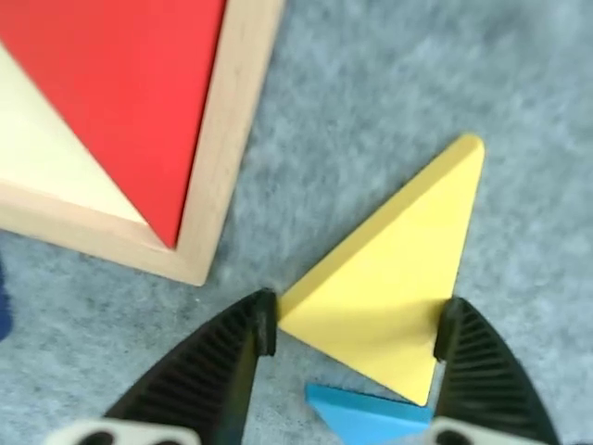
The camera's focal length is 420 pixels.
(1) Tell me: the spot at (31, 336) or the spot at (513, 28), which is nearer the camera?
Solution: the spot at (513, 28)
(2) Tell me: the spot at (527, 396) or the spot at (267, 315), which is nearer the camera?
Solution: the spot at (527, 396)
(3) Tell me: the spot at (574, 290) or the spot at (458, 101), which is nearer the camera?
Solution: the spot at (458, 101)
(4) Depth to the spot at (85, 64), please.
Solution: 8.5 cm
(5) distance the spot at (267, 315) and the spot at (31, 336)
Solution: 9.8 cm
